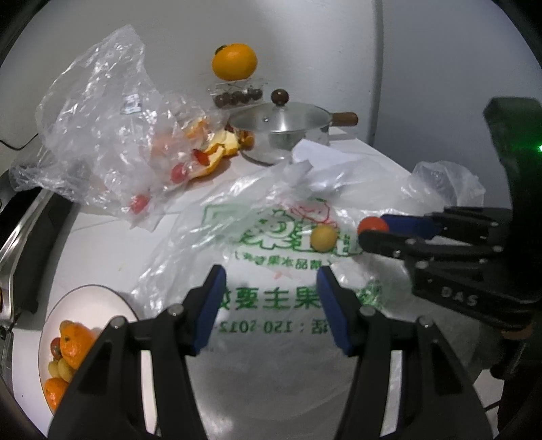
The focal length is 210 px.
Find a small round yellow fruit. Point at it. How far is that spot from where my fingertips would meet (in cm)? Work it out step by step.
Where the fingertips would meet: at (268, 272), depth ~ 13.1 cm
Small round yellow fruit: at (324, 236), depth ~ 18.1 cm
Ahead = object depth - fingertip depth = 18.1 - 13.1 = 5.0 cm
Right of the fingertips ~ 5.0 cm
Down from the fingertips ~ -1.9 cm
Straight-line distance = sqrt(ahead**2 + right**2 + down**2) = sqrt(5.0**2 + 5.0**2 + (-1.9)**2) = 7.3 cm
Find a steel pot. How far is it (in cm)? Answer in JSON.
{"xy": [268, 130], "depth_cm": 27.7}
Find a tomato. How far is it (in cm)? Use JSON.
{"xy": [369, 223], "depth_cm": 15.7}
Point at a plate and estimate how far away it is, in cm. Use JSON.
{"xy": [106, 301], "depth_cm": 13.5}
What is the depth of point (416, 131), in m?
0.364
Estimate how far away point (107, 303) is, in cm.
13.5
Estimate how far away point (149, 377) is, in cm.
10.2
